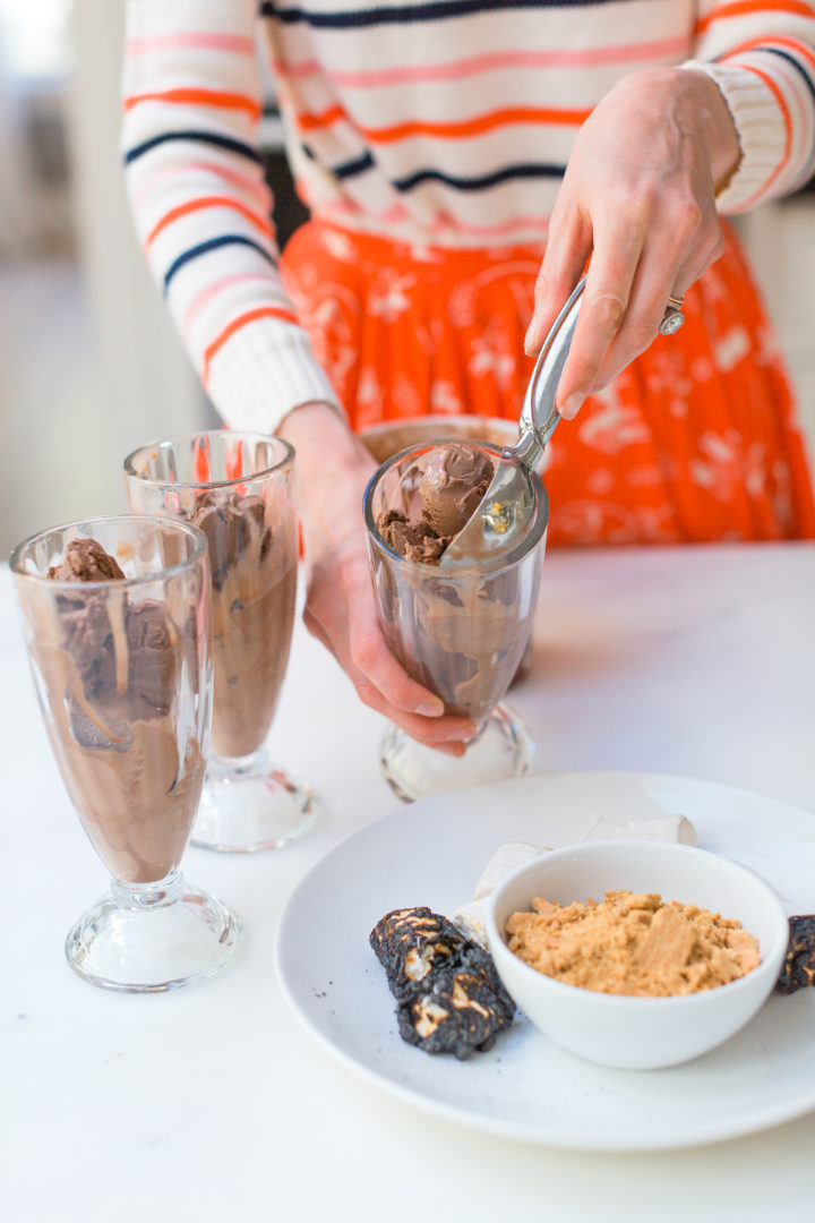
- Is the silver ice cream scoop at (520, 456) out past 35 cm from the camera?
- Yep.
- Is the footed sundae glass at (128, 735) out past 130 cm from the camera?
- Nope.
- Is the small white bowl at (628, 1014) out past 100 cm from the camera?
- Nope.
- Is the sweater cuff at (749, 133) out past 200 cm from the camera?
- Nope.
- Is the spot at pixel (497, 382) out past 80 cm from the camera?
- Yep.
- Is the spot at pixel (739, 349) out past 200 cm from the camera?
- Nope.
